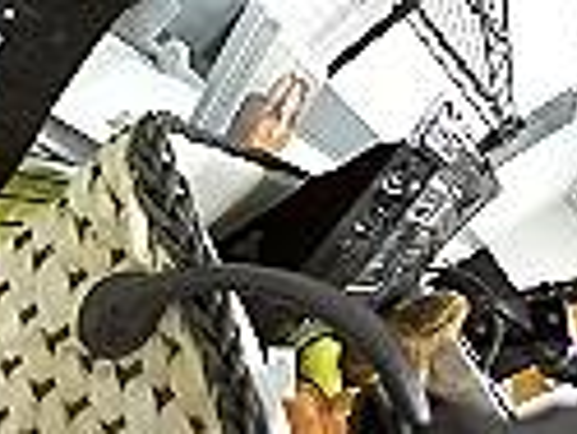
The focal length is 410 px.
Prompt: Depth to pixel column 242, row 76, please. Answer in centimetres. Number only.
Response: 63

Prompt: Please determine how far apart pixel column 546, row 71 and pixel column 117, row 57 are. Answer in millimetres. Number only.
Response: 1435

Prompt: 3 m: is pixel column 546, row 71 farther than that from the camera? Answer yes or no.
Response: No.

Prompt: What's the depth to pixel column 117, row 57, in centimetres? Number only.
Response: 48

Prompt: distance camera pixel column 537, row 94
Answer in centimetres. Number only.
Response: 150

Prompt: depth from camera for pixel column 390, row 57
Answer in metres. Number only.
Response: 1.02

